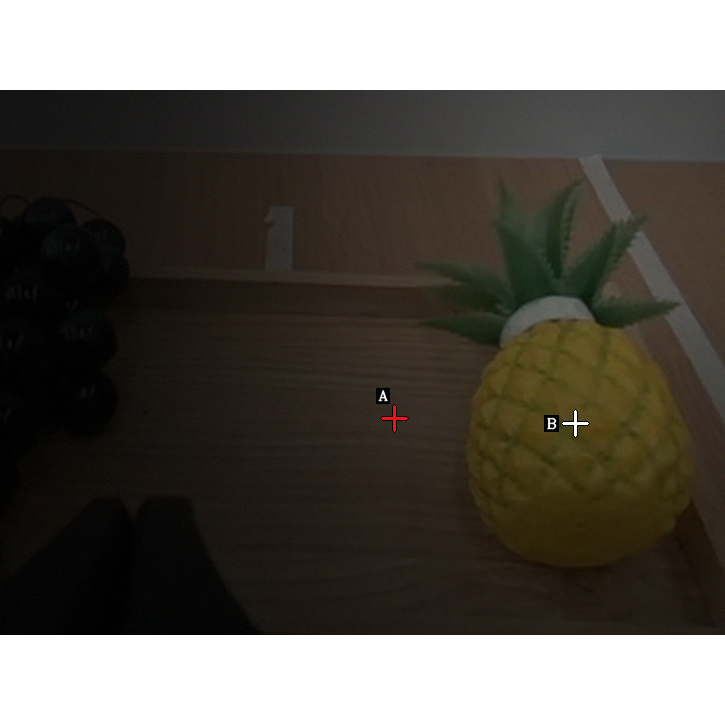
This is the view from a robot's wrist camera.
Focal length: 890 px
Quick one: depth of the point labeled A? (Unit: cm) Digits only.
31.2
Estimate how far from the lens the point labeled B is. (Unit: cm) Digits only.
23.5
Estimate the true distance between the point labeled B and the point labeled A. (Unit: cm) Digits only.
8.8
